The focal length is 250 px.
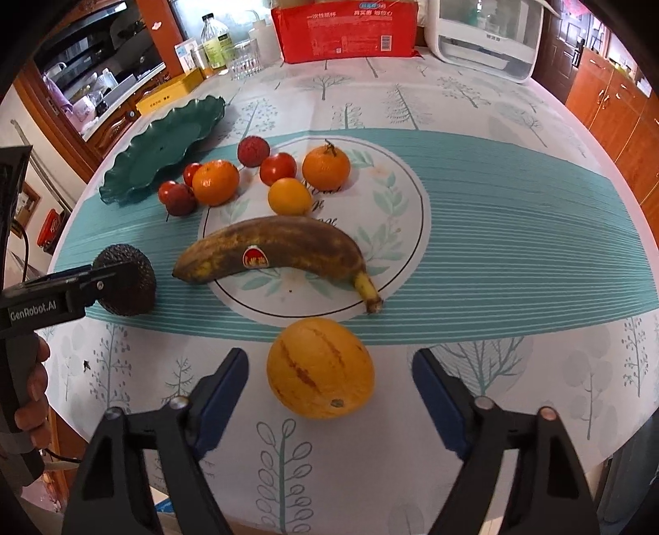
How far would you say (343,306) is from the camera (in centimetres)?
16.5

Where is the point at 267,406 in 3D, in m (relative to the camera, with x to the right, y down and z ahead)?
(-0.040, 0.079, 0.144)

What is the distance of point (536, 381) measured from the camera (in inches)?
4.89

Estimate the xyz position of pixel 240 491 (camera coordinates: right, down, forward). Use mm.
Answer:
(-61, 141, 119)

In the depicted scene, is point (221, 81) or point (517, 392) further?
point (221, 81)

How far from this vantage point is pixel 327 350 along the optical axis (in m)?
0.106

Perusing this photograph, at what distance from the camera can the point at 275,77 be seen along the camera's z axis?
13.82 inches

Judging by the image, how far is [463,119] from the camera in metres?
0.242

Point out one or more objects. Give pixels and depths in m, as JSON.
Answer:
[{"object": "table", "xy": [514, 164], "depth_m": 0.204}, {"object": "yellow striped melon", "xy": [320, 368], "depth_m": 0.101}]

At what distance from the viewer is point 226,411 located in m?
0.081

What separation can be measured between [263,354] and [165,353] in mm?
88

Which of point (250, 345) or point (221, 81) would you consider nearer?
point (250, 345)

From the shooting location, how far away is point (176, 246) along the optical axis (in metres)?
0.205

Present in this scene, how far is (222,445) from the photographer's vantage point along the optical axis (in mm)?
134

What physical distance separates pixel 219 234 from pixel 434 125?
0.861ft

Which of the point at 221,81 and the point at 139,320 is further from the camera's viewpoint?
the point at 221,81

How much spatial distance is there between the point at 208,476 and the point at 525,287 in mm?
275

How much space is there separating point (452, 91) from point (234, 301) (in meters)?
0.424
